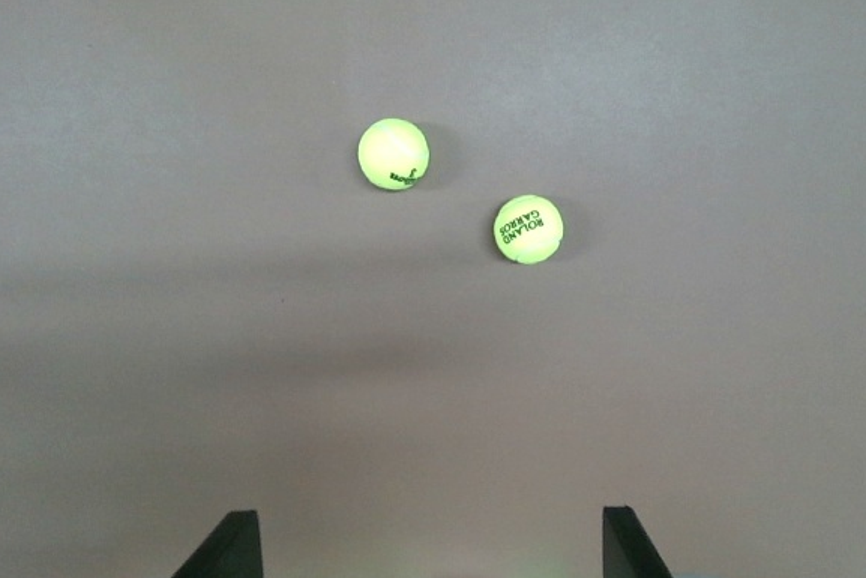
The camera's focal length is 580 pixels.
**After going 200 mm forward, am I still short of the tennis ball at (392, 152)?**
Yes

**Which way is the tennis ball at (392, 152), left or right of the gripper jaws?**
Left, no doubt.

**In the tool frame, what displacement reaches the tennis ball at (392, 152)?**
It's 58 mm left, 158 mm up and 398 mm forward.

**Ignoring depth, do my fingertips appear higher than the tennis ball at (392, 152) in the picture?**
No.

